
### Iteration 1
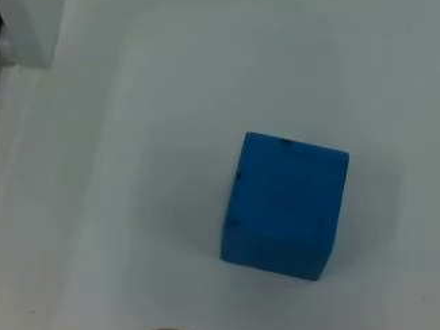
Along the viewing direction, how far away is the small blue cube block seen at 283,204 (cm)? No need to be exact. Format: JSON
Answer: {"answer_cm": 37}
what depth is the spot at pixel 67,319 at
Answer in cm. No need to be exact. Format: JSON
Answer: {"answer_cm": 40}
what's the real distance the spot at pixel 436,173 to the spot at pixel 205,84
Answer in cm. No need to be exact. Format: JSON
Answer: {"answer_cm": 13}
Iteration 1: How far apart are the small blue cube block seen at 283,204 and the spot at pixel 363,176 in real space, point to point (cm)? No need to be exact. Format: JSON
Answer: {"answer_cm": 8}
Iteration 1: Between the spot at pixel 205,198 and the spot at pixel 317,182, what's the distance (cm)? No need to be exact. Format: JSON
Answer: {"answer_cm": 7}

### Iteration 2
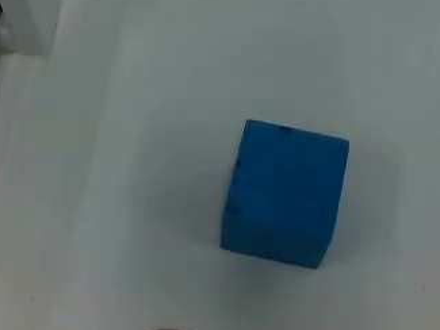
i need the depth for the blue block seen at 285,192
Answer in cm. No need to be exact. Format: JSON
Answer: {"answer_cm": 37}
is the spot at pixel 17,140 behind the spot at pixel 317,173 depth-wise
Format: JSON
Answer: {"answer": true}
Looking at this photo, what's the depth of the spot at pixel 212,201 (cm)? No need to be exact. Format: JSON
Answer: {"answer_cm": 42}

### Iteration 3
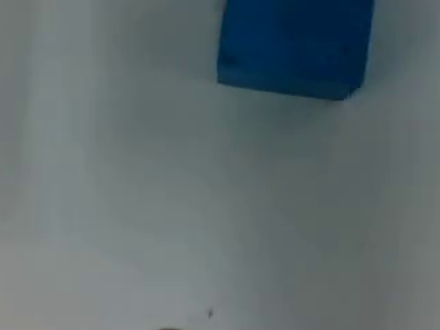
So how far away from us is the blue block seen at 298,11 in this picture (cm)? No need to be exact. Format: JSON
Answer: {"answer_cm": 27}
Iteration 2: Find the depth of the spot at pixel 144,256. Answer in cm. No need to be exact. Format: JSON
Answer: {"answer_cm": 41}
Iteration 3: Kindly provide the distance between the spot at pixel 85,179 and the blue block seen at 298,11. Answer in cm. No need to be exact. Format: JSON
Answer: {"answer_cm": 11}
